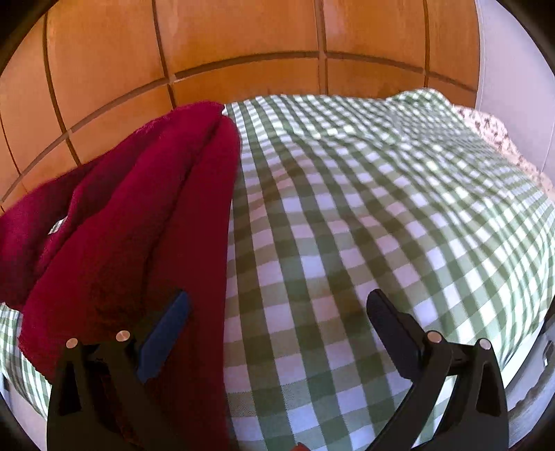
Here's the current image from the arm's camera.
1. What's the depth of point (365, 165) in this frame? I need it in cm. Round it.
21cm
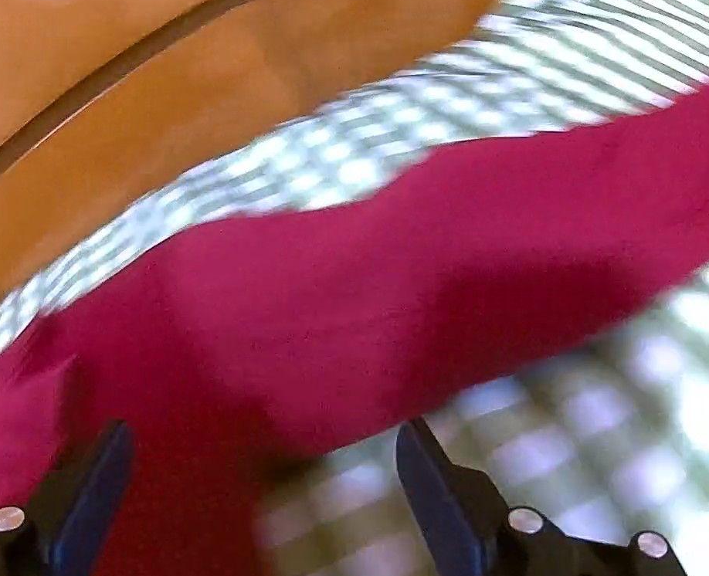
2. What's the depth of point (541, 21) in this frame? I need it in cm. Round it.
35cm
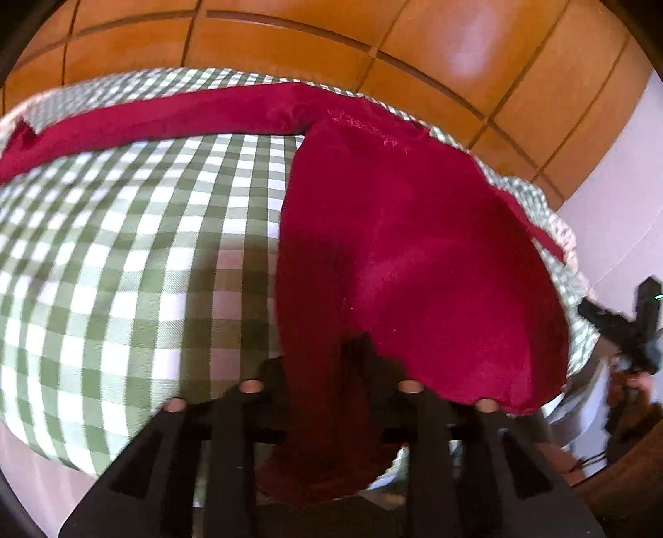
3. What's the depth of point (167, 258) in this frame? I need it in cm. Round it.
12cm
